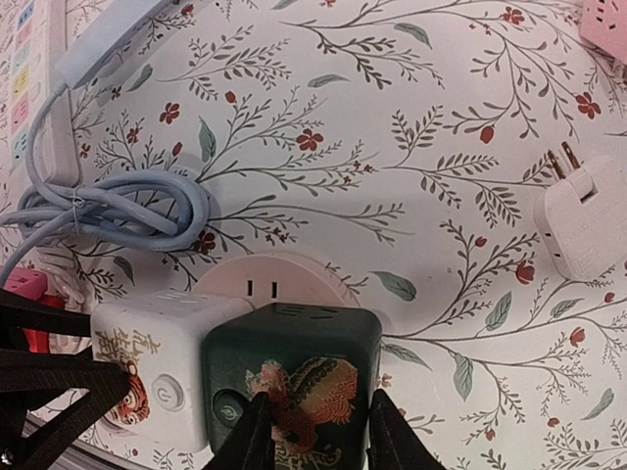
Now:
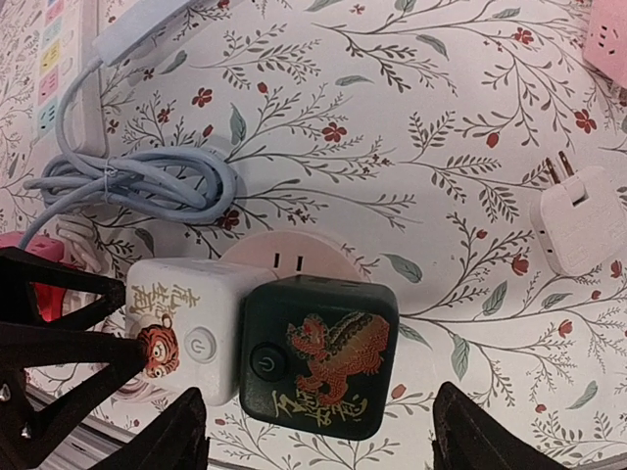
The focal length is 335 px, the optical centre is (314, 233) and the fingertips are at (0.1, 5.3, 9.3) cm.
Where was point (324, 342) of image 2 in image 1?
[286, 390]
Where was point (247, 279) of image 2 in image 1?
[211, 318]
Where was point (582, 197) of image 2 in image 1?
[590, 192]
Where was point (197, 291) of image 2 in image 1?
[156, 337]
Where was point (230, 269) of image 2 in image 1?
[195, 306]
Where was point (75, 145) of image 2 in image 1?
[47, 174]
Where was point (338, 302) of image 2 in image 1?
[299, 344]
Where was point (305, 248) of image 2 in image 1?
[279, 273]
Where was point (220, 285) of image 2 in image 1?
[179, 330]
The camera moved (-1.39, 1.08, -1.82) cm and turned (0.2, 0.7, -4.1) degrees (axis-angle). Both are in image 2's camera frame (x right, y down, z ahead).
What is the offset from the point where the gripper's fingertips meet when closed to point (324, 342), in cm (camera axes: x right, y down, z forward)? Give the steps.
Same point in image 1: (286, 390)
Lens distortion: too large to triangulate
Depth by eye ≈ 11.1 cm
Right of the camera = (x - centre x) * depth / focal length = (324 - 314) * 11.1 / 335 = 0.3 cm
Down from the camera = (y - centre y) * depth / focal length = (342 - 233) * 11.1 / 335 = 3.6 cm
From the fingertips = (right, down, depth) - fingertips = (0.3, 3.6, 11.1) - (0.1, 5.3, 9.3) = (0.2, -1.7, 1.8) cm
Would closing now pinch that exact spot? no
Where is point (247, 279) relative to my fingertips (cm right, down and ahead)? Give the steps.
Same point in image 1: (211, 318)
Lens distortion: too large to triangulate
Depth by eye ≈ 13.2 cm
Right of the camera = (x - centre x) * depth / focal length = (247 - 314) * 13.2 / 335 = -2.6 cm
Down from the camera = (y - centre y) * depth / focal length = (279 - 233) * 13.2 / 335 = 1.8 cm
From the fingertips = (right, down, depth) - fingertips = (-2.6, 1.8, 13.2) - (0.1, 5.3, 9.3) = (-2.7, -3.5, 3.9) cm
Would closing now pinch that exact spot? no
